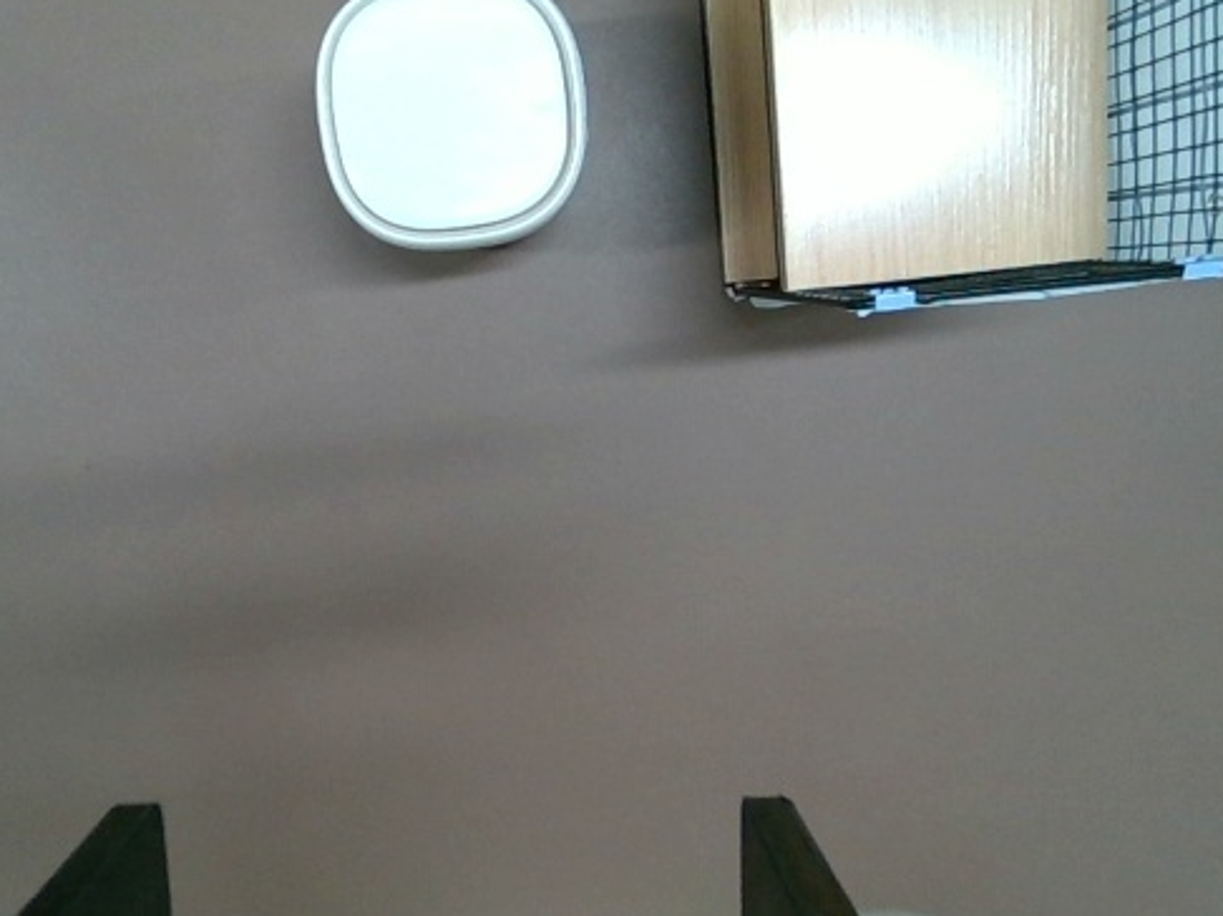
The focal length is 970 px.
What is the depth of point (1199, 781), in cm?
68.4
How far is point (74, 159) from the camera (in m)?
0.617
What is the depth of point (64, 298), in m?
0.633
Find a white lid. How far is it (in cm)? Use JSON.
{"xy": [449, 71], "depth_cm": 47.4}
